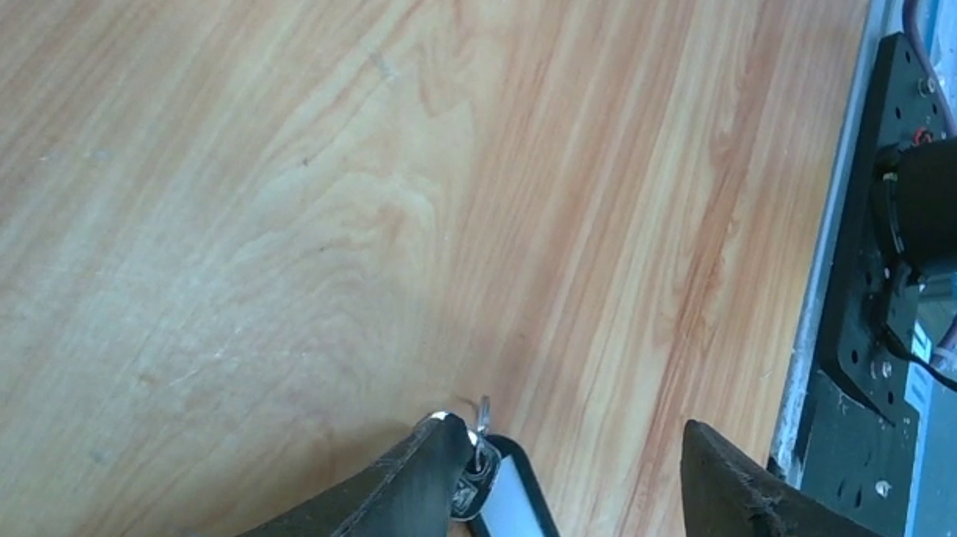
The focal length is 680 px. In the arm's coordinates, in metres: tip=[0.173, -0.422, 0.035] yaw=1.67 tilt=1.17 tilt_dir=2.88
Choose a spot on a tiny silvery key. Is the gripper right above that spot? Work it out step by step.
Tiny silvery key: pixel (480, 439)
Spot straight below the gripper: (498, 436)
Offset right in the image ≈ -0.005 m
Offset up in the image ≈ 0.000 m
Image right, in the arm's axes = (cos(yaw), sin(yaw)) = (cos(1.67), sin(1.67)) = (-0.099, 0.995)
Image up, in the arm's axes = (-sin(yaw), cos(yaw)) = (-0.995, -0.099)
Move = offset right * image right + offset up * image up = -0.005 * (-0.099, 0.995) + 0.000 * (-0.995, -0.099) = (0.000, -0.005) m
Target = tip + move = (0.173, -0.422) + (0.000, -0.005) = (0.173, -0.427) m
Distance to move = sqrt(0.000^2 + (-0.005)^2) = 0.005 m
Lined up (within 0.02 m)? 0.005 < 0.02, so yes
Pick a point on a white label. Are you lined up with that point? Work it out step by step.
White label: pixel (519, 525)
Spot straight below the gripper: (498, 436)
Offset right in the image ≈ 0.007 m
Offset up in the image ≈ -0.022 m
Image right, in the arm's axes = (cos(yaw), sin(yaw)) = (cos(1.67), sin(1.67)) = (-0.099, 0.995)
Image up, in the arm's axes = (-sin(yaw), cos(yaw)) = (-0.995, -0.099)
Move = offset right * image right + offset up * image up = 0.007 * (-0.099, 0.995) + (-0.022) * (-0.995, -0.099) = (0.021, 0.009) m
Target = tip + move = (0.173, -0.422) + (0.021, 0.009) = (0.194, -0.413) m
Distance to move = sqrt(0.021^2 + 0.009^2) = 0.023 m
Lined up (within 0.02 m)? 0.023 >= 0.02, so no
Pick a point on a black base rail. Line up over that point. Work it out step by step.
Black base rail: pixel (849, 365)
Spot straight below the gripper: (498, 436)
Offset right in the image ≈ 0.179 m
Offset up in the image ≈ 0.034 m
Image right, in the arm's axes = (cos(yaw), sin(yaw)) = (cos(1.67), sin(1.67)) = (-0.099, 0.995)
Image up, in the arm's axes = (-sin(yaw), cos(yaw)) = (-0.995, -0.099)
Move = offset right * image right + offset up * image up = 0.179 * (-0.099, 0.995) + 0.034 * (-0.995, -0.099) = (-0.052, 0.175) m
Target = tip + move = (0.173, -0.422) + (-0.052, 0.175) = (0.121, -0.247) m
Distance to move = sqrt((-0.052)^2 + 0.175^2) = 0.183 m
Lined up already (within 0.02 m)? 0.183 >= 0.02, so no
